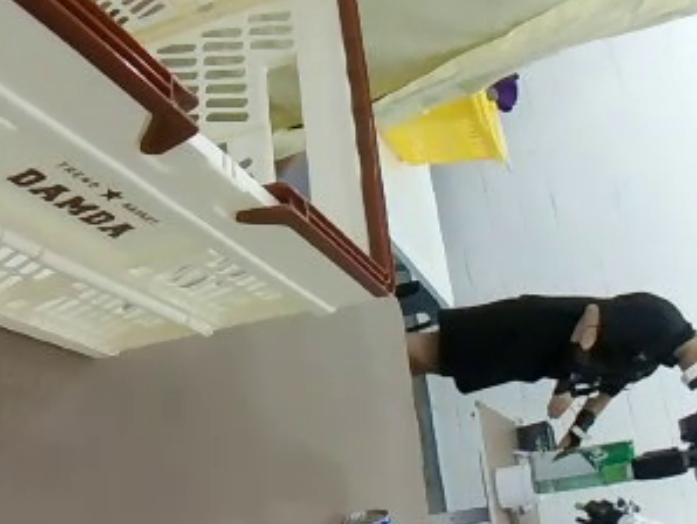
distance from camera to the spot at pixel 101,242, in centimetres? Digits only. 36.7
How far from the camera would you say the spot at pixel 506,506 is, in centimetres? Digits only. 270.1
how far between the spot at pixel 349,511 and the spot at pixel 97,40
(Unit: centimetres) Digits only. 76.5
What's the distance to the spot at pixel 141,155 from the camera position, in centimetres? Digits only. 29.9
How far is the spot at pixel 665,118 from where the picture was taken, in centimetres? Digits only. 466.3
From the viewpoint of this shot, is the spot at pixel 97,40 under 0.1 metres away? nope
